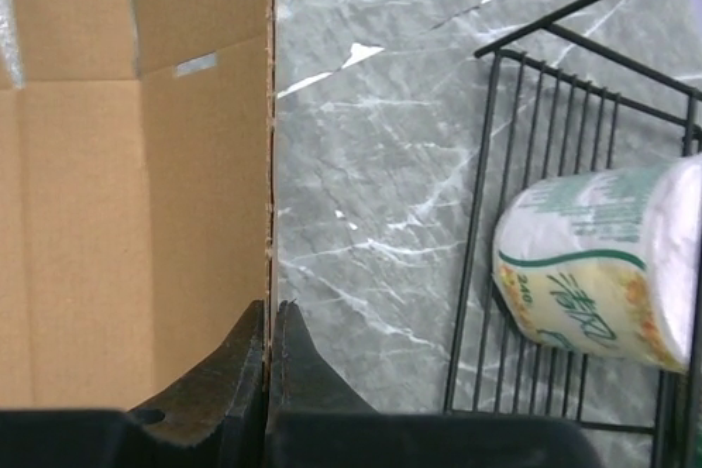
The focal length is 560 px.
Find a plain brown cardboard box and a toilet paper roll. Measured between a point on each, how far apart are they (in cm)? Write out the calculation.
Plain brown cardboard box: pixel (48, 243), depth ≈ 20.5 cm
Toilet paper roll: pixel (594, 250), depth ≈ 25.4 cm
Difference in the image plane ≈ 22.9 cm
Depth difference = 25.4 − 20.5 = 4.9 cm
Straight-line distance = √(difference in the image plane² + depth difference²) = √(22.9² + 4.9²) = 23.4 cm
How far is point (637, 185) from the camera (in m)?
0.25
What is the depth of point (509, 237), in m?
0.30
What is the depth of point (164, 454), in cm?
4.3
